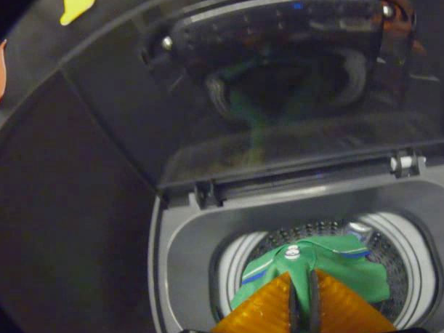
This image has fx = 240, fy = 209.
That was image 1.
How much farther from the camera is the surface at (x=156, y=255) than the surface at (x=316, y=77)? 7.7 centimetres farther.
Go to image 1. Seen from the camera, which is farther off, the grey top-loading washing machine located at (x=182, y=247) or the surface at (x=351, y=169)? I'd go with the grey top-loading washing machine located at (x=182, y=247).
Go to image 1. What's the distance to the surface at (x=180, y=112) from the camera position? Its depth is about 19.3 centimetres.
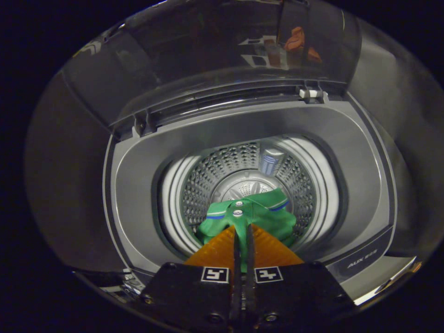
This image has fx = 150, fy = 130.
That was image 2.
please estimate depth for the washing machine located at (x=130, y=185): The depth is 17.0 centimetres.
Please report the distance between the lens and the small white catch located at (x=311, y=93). Around 13.6 centimetres.
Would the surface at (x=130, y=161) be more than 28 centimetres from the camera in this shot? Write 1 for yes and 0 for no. 0
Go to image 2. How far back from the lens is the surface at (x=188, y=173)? Estimated at 22.7 centimetres.
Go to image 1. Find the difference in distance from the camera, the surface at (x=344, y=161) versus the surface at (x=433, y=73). Around 8.1 centimetres, I think.
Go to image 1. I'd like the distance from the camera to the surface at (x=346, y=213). Close to 22.9 centimetres.
